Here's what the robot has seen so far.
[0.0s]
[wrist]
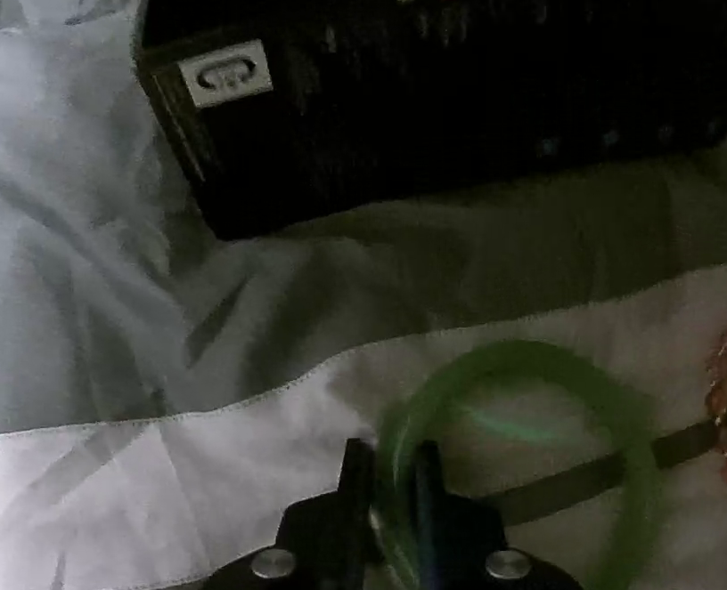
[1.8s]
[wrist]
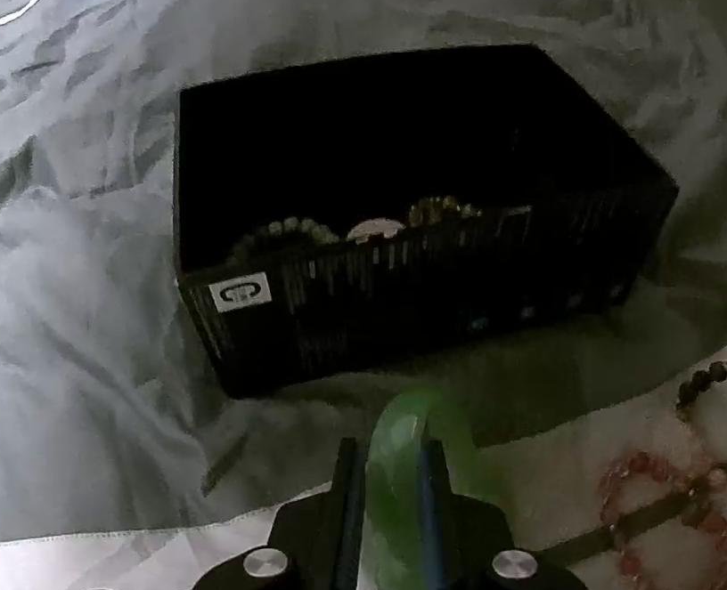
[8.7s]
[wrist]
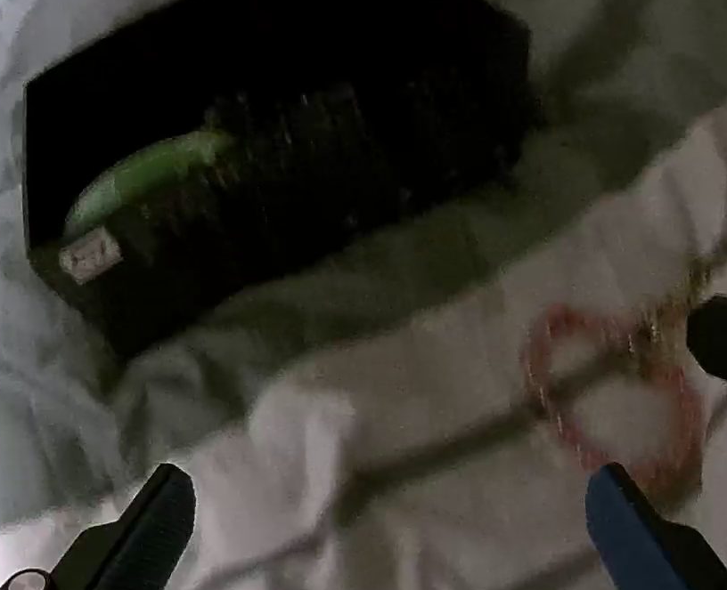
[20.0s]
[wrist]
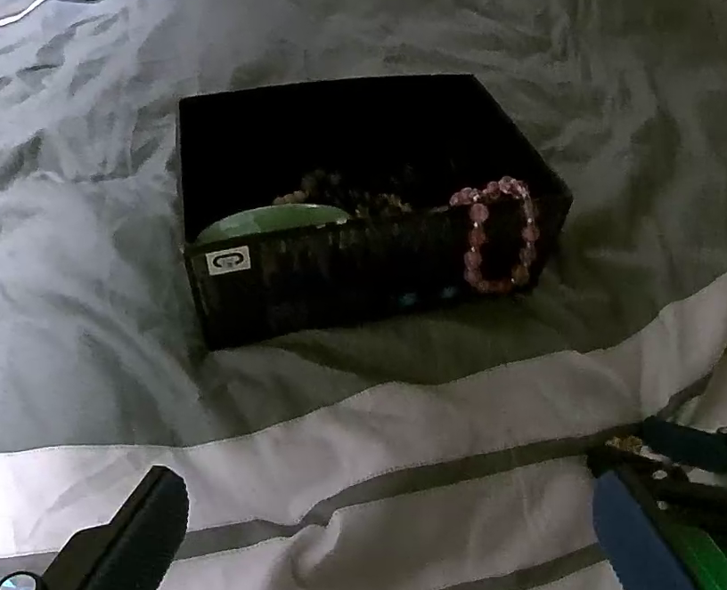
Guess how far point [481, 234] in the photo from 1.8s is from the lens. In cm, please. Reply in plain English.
The depth is 16.2 cm.
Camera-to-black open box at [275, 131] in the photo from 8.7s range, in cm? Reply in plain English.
Roughly 14.8 cm from the viewpoint.
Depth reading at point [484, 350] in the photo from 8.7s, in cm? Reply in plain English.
Somewhere near 17.4 cm.
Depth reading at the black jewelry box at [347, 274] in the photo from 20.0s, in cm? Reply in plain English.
Estimated at 23.1 cm.
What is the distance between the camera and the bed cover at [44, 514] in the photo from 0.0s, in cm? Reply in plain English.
Around 10.8 cm.
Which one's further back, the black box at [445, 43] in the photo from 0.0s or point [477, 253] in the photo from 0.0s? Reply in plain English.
Point [477, 253] in the photo from 0.0s sits farther back.
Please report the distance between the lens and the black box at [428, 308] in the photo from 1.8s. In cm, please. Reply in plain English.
18.2 cm.
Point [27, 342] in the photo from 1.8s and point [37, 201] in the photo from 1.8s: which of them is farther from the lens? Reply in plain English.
Point [37, 201] in the photo from 1.8s is further away.
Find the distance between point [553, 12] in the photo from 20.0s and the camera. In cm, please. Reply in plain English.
49.0 cm.
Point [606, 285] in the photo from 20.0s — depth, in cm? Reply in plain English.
Estimated at 27.5 cm.
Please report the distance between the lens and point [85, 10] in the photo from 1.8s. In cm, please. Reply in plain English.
Looks like 37.6 cm.
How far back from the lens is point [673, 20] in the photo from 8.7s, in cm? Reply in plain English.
Somewhere near 23.3 cm.
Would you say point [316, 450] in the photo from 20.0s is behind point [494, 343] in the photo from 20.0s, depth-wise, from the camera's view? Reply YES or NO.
NO
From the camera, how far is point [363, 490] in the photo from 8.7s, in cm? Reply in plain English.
15.2 cm.
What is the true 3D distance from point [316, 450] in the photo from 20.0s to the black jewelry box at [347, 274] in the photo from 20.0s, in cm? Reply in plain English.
They're about 7.4 cm apart.
